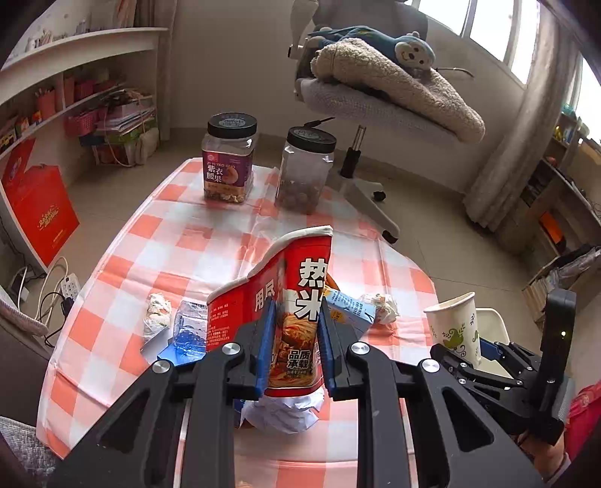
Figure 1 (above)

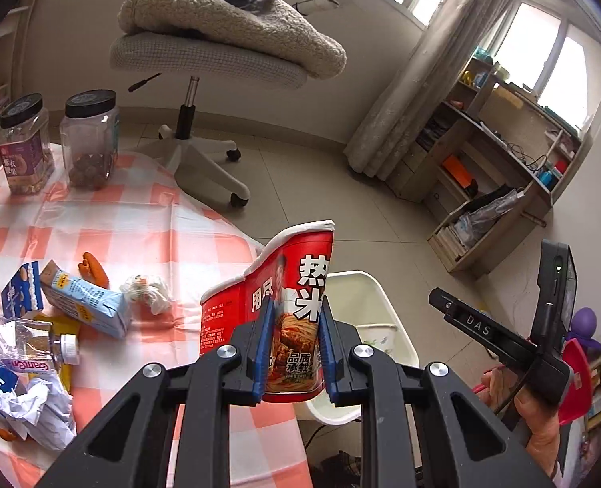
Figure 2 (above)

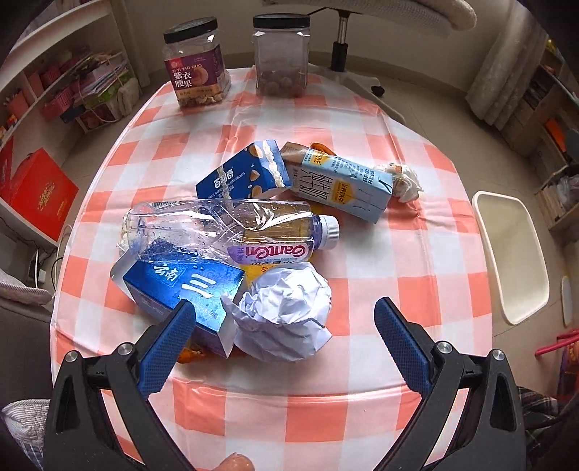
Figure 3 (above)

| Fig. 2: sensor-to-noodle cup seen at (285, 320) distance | 10.2 cm. |
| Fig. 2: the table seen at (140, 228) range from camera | 31.2 cm. |
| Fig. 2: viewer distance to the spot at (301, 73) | 48.2 cm. |
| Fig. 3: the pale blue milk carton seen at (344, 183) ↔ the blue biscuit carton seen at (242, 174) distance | 9.8 cm. |
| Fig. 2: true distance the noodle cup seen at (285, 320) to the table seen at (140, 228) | 31.7 cm. |
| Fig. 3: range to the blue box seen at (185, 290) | 15.7 cm. |
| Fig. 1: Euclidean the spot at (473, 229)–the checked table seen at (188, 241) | 158.2 cm. |
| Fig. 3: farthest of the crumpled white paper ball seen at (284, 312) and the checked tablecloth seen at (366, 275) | The checked tablecloth. |
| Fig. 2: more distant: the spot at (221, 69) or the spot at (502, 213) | The spot at (502, 213). |
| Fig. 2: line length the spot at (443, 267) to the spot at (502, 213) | 44.8 cm. |
